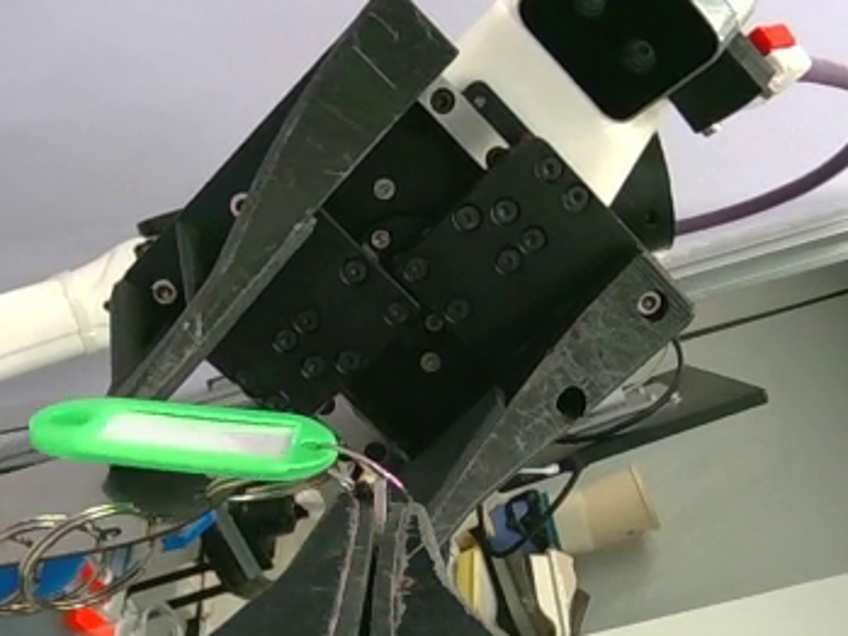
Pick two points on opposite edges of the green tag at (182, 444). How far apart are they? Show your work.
True size ≈ 1.0 cm
Opposite edges: (180, 472), (186, 407)
Size in the image = sqrt((186 - 180)^2 + (472 - 407)^2) = 65 px
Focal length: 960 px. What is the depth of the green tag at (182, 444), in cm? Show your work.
Depth = focal length * true size / size in the image = 960 * 1.0 / 65 = 14.8 cm
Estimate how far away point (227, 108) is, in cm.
74.4
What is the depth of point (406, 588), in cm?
10.4
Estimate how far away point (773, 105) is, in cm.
76.4
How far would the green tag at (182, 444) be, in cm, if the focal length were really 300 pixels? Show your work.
Depth = focal length * true size / size in the image = 300 * 1.0 / 65 = 4.6 cm
